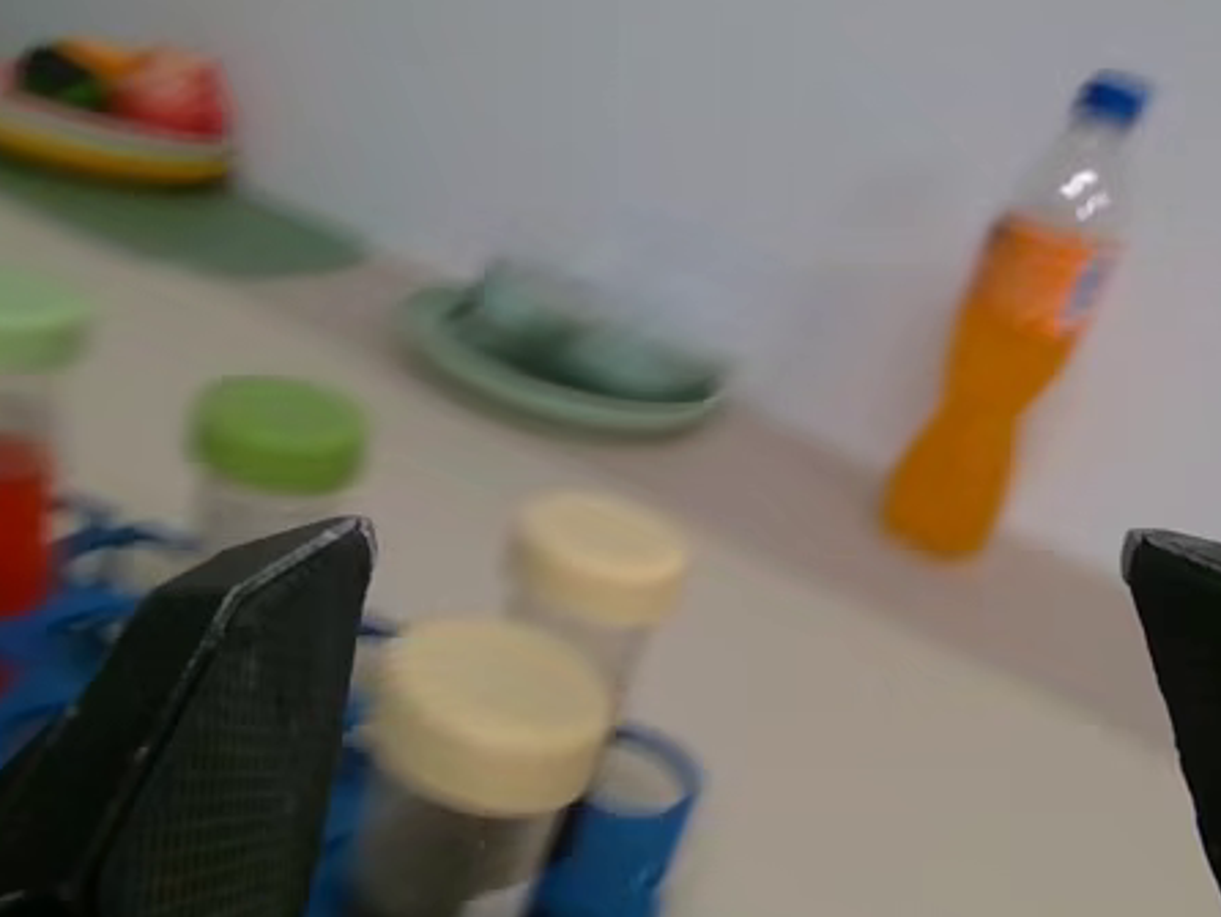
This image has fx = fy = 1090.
> Based on the photo, is the green cap at 280,436 narrow enough to grip with fingers that open to 3 inches? Answer yes or no.
yes
> In which direction, left or right, would the green cap at 280,436 need to slide to be horizontally centred in this wrist-camera image?
right
